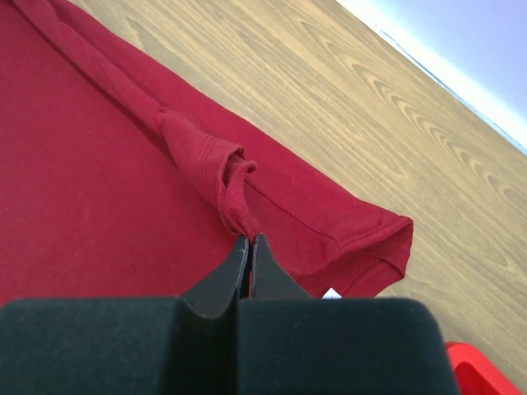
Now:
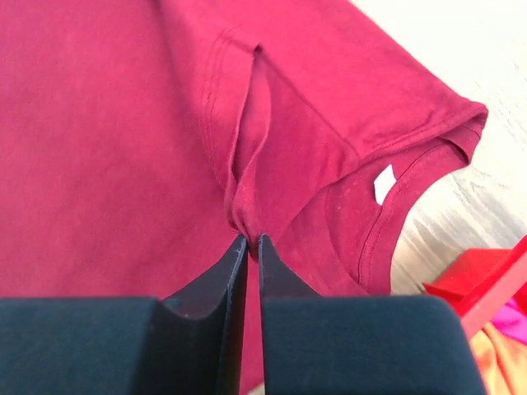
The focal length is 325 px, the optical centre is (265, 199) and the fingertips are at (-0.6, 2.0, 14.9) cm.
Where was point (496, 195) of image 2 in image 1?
[434, 300]
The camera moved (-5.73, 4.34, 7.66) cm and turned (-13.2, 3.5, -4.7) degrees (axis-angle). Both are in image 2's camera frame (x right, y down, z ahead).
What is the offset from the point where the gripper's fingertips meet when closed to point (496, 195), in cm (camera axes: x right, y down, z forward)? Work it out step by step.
Same point in image 1: (434, 300)
Lens distortion: small
Without the rotation = (434, 300) rotated by (13.2, -3.5, 4.7) degrees = (397, 232)
Disparity in x = 397 − 496 = -99 px
Pixels from centre = 397 − 265 = 132 px
Depth = (focal length × move right − pixels from centre × move ahead) ÷ disparity = (325 × (-5.73) − 132 × 7.66) ÷ (-99) = (-1862.25 − 1011.12) ÷ (-99) = -2873.37 ÷ (-99) = 29.0 cm
Right of the camera ≈ 20.9 cm
Down from the camera ≈ -0.3 cm
Offset = (right, down, depth) − fingertips = (20.9, -0.3, 29.0) − (-0.6, 2.0, 14.9) = (21.5, -2.3, 14.1) cm
Is that point where the fingertips would close? no
